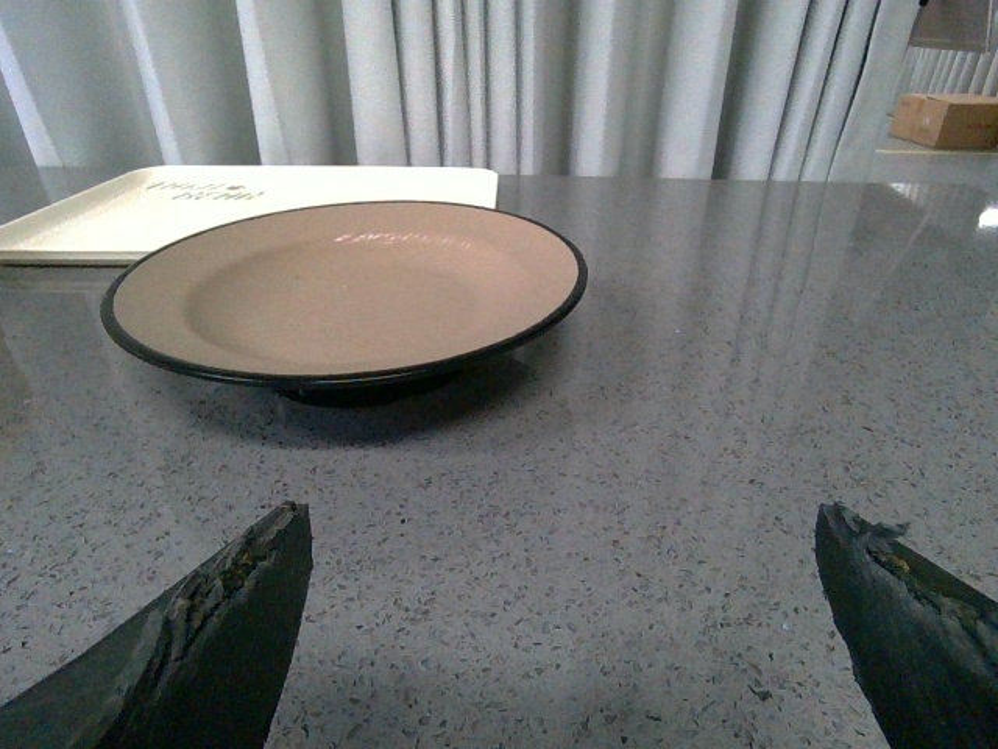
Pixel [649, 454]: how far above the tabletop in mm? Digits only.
0

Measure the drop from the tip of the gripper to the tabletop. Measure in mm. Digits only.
86

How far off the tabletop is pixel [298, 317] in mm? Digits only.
16

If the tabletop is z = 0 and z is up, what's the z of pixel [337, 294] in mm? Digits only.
19

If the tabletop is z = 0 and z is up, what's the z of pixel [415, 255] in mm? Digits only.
29

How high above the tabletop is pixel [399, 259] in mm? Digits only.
27

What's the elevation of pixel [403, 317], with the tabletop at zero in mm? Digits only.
17

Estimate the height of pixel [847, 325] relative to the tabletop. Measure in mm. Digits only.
0

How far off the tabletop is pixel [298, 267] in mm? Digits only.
29

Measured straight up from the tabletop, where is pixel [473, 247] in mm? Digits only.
36

